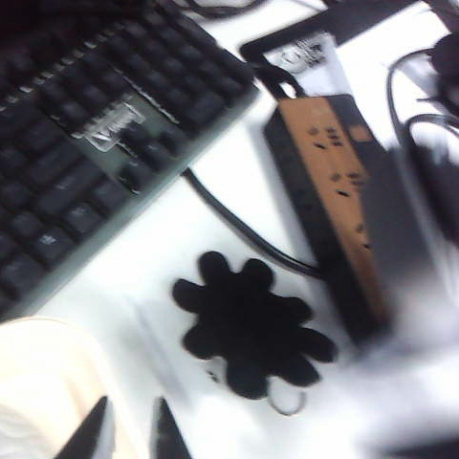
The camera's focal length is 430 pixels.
**Question:** Scanning the picture right to left like Arabic text, which would you reach first, the octopus or the dark power strip?
**Answer:** the dark power strip

**Question:** Which is nearer the left edge of the frame, the dark power strip or the octopus?
**Answer:** the octopus

